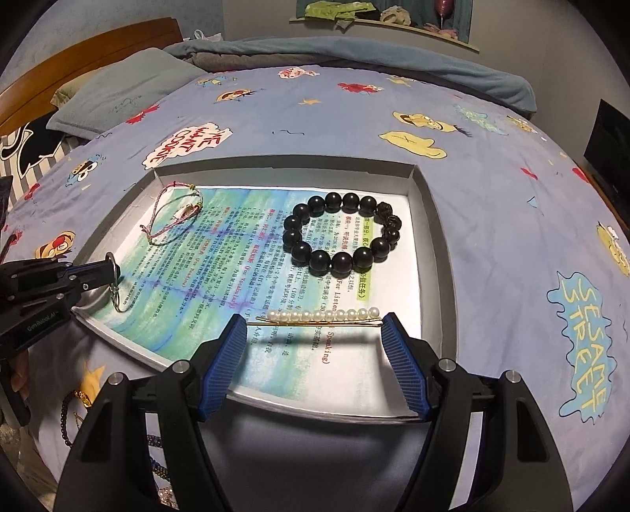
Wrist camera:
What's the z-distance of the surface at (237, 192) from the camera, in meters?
0.234 m.
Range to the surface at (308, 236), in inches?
7.3 in.
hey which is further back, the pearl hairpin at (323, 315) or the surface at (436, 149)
The surface at (436, 149).
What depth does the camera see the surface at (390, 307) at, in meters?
0.143 m.
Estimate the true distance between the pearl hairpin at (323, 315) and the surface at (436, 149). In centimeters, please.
30.6 cm.
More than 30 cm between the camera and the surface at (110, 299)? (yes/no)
No.
